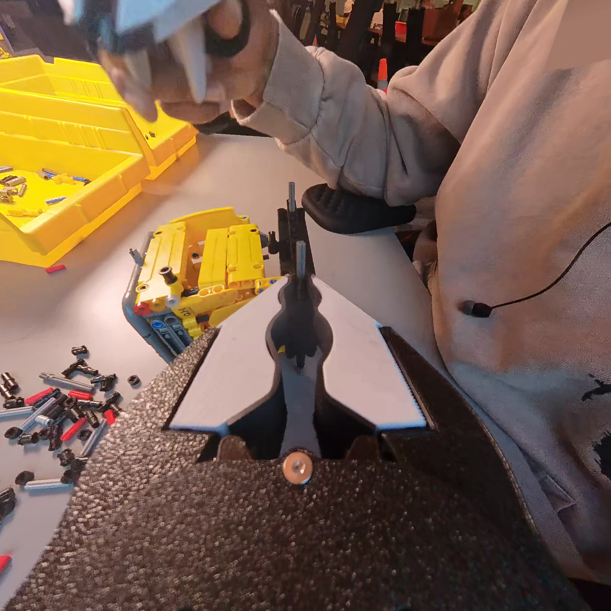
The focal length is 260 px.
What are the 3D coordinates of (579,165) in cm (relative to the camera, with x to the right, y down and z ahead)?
(18.2, -9.3, 17.0)

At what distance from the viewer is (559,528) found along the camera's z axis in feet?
0.563

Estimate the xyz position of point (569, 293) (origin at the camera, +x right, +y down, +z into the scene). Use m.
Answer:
(0.179, -0.008, 0.174)

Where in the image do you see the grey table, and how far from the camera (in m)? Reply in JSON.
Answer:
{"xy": [231, 172], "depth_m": 0.470}

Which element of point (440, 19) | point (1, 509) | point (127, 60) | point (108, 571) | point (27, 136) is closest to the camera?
point (108, 571)

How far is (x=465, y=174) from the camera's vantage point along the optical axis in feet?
0.789

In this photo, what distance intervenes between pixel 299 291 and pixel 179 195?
0.364 meters

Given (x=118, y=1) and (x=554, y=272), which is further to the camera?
(x=554, y=272)

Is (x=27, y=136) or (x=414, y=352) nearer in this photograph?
(x=414, y=352)

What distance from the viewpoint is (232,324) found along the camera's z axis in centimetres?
9.8

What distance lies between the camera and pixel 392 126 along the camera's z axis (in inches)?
12.50

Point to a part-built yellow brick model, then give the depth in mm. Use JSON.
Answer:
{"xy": [211, 251], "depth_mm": 176}

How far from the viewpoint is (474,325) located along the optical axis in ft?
0.739

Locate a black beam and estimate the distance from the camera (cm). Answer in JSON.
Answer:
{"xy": [292, 231], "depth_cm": 17.6}

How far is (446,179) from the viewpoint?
0.273 meters

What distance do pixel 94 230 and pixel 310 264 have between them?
0.318 metres

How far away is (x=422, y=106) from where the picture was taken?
29.9 centimetres

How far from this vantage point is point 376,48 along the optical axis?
11.782 ft

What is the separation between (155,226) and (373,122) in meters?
0.305

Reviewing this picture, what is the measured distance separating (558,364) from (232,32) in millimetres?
309
